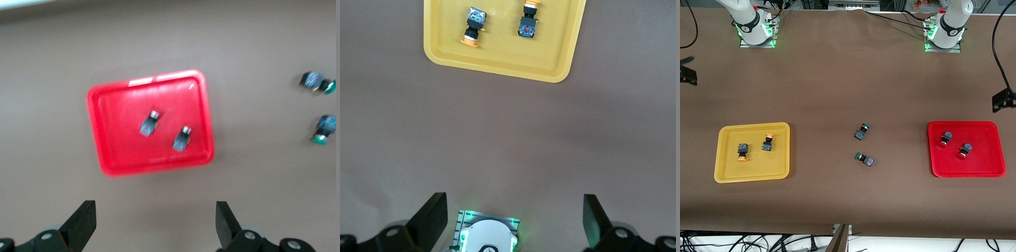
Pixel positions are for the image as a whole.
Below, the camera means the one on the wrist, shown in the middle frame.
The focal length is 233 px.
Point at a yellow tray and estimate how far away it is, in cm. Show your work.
Position in the image: (514, 61)
Edges: (423, 25), (579, 26)
Size in the image = sqrt((579 - 423)**2 + (26 - 25)**2) = 156 px
Actual size ~ 34.2 cm
Distance from the camera = focal length * actual size / size in the image = 233 * 34.2 / 156 = 51.1 cm
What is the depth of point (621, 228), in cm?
10.9
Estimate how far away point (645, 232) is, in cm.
81.0
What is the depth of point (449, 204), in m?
0.71
